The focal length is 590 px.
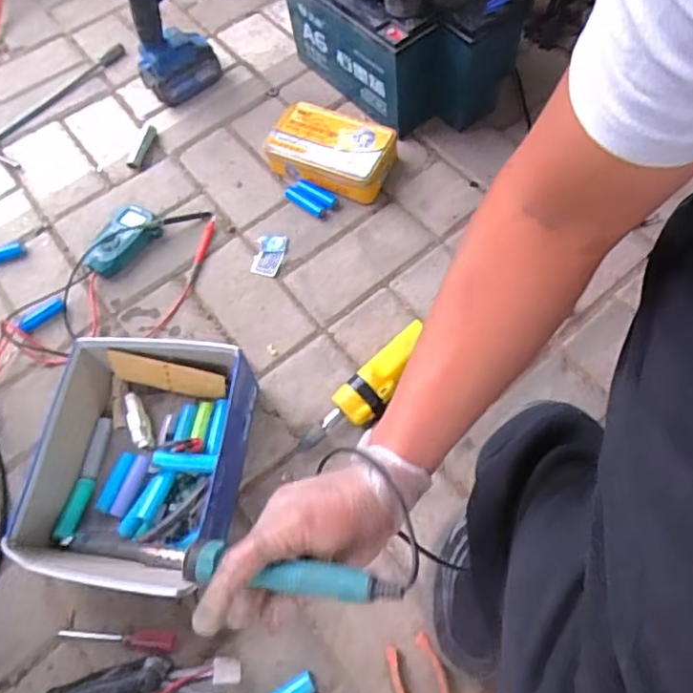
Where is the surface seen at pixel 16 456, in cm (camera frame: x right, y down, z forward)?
(-38.5, 12.5, 71.5)

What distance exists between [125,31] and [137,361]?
0.67 metres

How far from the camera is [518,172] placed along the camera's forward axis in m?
0.34

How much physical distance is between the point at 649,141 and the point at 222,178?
699 mm

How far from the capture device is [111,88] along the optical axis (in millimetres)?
964

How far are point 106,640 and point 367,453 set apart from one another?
39.1cm

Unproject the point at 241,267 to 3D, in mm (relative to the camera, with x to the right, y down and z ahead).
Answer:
(-142, -109, 790)

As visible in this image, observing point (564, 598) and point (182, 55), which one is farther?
point (182, 55)

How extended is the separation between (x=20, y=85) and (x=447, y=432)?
983 millimetres

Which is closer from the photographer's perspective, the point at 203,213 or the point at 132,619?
the point at 132,619

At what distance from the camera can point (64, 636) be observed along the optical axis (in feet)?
2.04

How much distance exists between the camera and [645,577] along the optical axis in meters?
0.27

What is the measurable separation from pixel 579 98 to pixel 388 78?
55.6 centimetres

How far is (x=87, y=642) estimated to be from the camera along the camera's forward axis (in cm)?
62.2

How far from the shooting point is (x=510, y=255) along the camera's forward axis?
1.176ft

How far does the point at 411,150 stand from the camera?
0.83 metres

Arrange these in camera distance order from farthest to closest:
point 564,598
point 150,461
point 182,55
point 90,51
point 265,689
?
1. point 90,51
2. point 182,55
3. point 150,461
4. point 265,689
5. point 564,598

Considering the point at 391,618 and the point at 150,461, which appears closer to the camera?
the point at 391,618

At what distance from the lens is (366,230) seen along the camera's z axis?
2.594 feet

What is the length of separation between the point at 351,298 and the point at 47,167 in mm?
520

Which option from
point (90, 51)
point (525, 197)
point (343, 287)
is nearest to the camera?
point (525, 197)

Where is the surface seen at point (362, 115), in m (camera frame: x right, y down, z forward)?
(0.025, -0.360, 0.881)

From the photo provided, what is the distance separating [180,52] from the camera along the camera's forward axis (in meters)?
0.87
